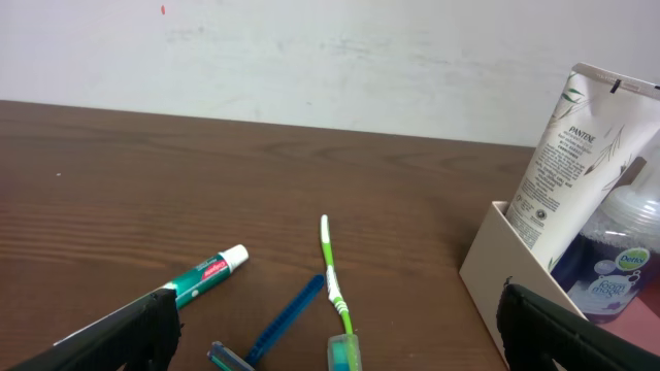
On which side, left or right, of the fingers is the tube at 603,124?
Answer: I'm going with right.
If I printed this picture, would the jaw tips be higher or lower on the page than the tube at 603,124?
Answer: The jaw tips are lower in the picture.
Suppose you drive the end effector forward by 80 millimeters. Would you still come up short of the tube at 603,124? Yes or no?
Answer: yes
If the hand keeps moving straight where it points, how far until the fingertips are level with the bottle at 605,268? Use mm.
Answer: That'd be 141 millimeters.
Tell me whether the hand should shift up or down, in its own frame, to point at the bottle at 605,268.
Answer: Shift down.
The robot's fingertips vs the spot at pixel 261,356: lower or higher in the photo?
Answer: The robot's fingertips are higher in the photo.
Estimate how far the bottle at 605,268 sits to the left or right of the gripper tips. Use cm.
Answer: 22 centimeters right, more or less.
